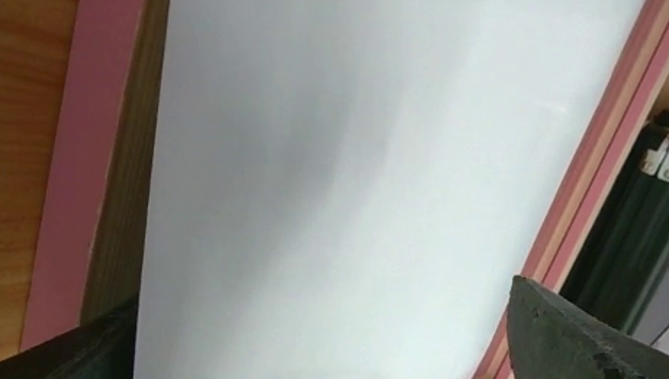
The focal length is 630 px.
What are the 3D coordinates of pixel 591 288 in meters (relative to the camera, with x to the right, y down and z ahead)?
(0.173, 0.067, 0.414)

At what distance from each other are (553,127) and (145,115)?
240mm

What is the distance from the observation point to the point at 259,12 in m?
0.142

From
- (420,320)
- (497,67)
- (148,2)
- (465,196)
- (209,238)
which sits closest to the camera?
(148,2)

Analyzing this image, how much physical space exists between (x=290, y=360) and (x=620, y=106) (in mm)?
232

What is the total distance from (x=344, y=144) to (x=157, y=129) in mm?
72

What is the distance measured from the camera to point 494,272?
340mm

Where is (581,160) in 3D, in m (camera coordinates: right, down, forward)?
(0.137, -0.016, 0.343)

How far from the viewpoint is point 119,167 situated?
0.395ft

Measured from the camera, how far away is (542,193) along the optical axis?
1.118ft

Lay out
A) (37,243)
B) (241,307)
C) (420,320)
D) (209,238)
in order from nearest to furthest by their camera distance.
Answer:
(37,243) < (209,238) < (241,307) < (420,320)

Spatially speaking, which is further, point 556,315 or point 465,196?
point 465,196

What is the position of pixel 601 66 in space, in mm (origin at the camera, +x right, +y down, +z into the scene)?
(136, -63, 318)

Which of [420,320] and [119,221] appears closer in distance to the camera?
[119,221]

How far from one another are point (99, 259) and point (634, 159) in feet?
1.165

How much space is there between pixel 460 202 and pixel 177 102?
0.168 meters

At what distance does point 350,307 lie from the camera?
0.768ft

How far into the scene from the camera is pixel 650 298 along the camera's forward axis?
401 mm

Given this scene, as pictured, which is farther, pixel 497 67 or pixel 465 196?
pixel 465 196

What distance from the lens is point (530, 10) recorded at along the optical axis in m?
0.243

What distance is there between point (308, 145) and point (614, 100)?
226 millimetres

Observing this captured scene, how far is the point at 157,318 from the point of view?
122mm

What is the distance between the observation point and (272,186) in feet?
0.550
